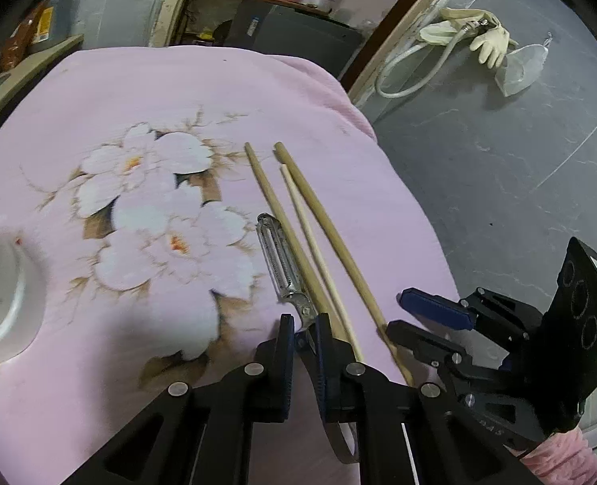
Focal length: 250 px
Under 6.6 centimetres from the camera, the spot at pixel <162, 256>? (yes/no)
No.
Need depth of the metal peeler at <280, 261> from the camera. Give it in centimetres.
Approx. 14.4 centimetres.
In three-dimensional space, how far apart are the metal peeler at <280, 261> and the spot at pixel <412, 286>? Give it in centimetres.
Approx. 11.6 centimetres.
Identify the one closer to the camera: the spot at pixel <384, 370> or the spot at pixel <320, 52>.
The spot at pixel <384, 370>.
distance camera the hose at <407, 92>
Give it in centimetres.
Approx. 68.6 centimetres.
